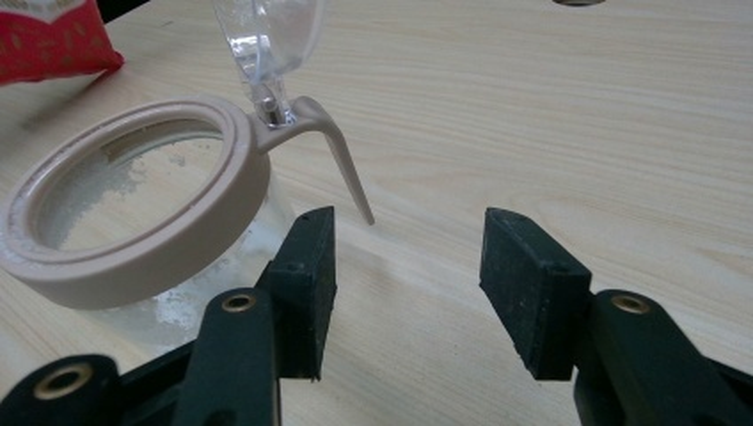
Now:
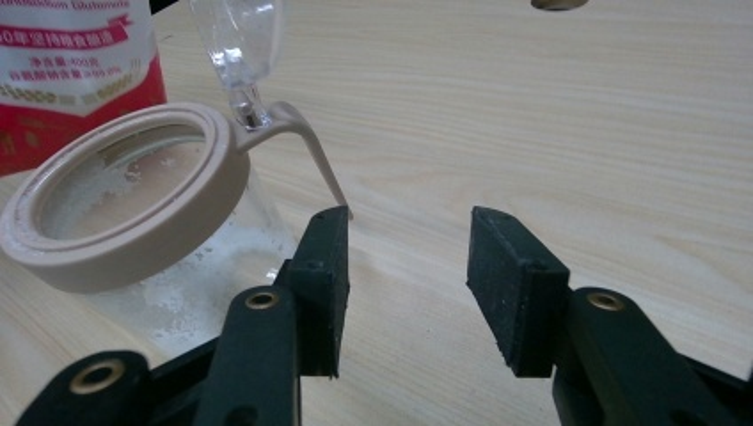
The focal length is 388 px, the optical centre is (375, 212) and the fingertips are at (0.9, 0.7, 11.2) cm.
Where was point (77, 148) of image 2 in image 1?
[78, 143]
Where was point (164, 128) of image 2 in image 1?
[173, 123]
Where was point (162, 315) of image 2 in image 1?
[172, 332]
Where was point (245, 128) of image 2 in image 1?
[268, 126]
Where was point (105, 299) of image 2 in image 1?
[111, 315]
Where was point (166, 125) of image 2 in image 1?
[176, 119]
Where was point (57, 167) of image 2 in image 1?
[56, 164]
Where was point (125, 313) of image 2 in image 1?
[132, 329]
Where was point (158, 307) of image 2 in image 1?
[169, 324]
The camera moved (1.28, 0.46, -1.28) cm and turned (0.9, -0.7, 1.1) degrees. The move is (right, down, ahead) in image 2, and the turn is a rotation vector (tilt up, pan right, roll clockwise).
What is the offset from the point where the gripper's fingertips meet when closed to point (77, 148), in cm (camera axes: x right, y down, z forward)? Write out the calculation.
Match in image 1: (78, 143)
Lens distortion: small
Corrected for the turn = (78, 143) rotated by (-0.9, 0.7, -1.1) degrees = (85, 155)
Disparity in x = 85 − 77 = 8 px, too small to triangulate
Estimated depth ≈ 14.8 cm
Right of the camera = (x − centre x) × depth ÷ focal length = (77 − 375) × 14.8 ÷ 388 = -11.4 cm
Down from the camera = (y − centre y) × depth ÷ focal length = (148 − 212) × 14.8 ÷ 388 = -2.4 cm
From the fingertips = (right, down, depth) − fingertips = (-11.4, -2.4, 14.8) − (0.9, 0.7, 11.2) = (-12.3, -3.1, 3.6) cm
Between the fingers? no
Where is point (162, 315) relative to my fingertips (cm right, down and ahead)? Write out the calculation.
Match in image 1: (172, 332)
Lens distortion: small
Corrected for the turn = (172, 332) rotated by (-0.9, 0.7, -1.1) degrees = (179, 342)
Disparity in y = 342 − 315 = 27 px
Pixels from centre = 342 − 212 = 130 px
Depth = (focal length × move down − pixels from centre × move ahead) ÷ disparity = (388 × 0.46 − 130 × (-1.28)) ÷ 27 = (178.48 − (-166.4)) ÷ 27 = 344.88 ÷ 27 = 12.8 cm
Right of the camera = (x − centre x) × depth ÷ focal length = (162 − 375) × 12.8 ÷ 388 = -7.0 cm
Down from the camera = (y − centre y) × depth ÷ focal length = (315 − 212) × 12.8 ÷ 388 = 3.4 cm
From the fingertips = (right, down, depth) − fingertips = (-7.0, 3.4, 12.8) − (0.9, 0.7, 11.2) = (-7.9, 2.7, 1.6) cm
Between the fingers? no
